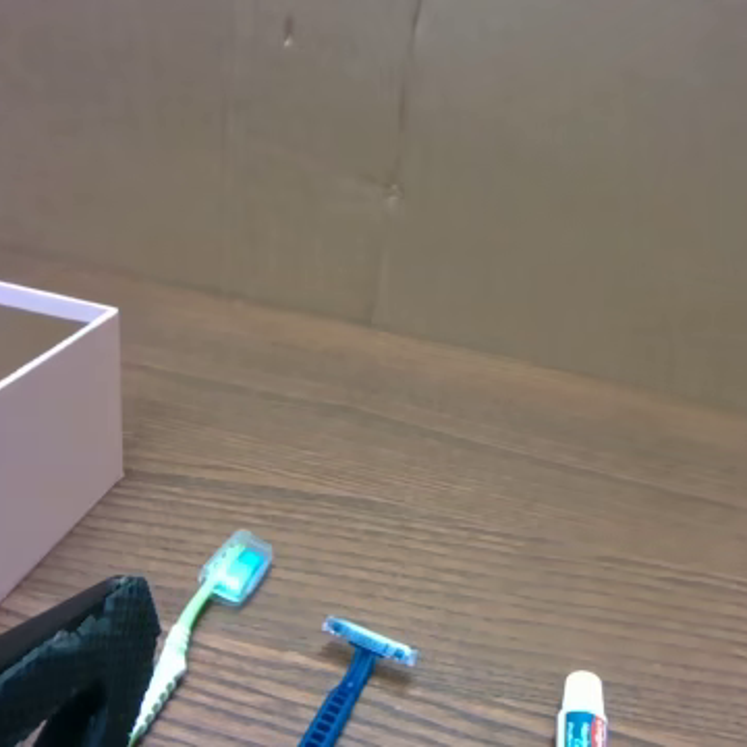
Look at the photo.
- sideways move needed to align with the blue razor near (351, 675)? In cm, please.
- Close to 5.0cm left.
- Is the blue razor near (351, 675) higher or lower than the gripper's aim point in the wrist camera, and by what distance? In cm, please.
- Target offset 16.9cm down.
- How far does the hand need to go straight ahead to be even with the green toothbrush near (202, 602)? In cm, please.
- About 16.1cm, forward only.
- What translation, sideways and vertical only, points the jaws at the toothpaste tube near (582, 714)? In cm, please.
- Needs 4.8cm right and 17.4cm down to point at the toothpaste tube near (582, 714).
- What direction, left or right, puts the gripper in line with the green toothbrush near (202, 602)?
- I'm going with left.
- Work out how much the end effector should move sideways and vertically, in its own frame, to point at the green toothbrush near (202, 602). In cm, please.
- Aligning the claw with the green toothbrush near (202, 602) in gripper coordinates takes 12.1cm left and 15.2cm down.
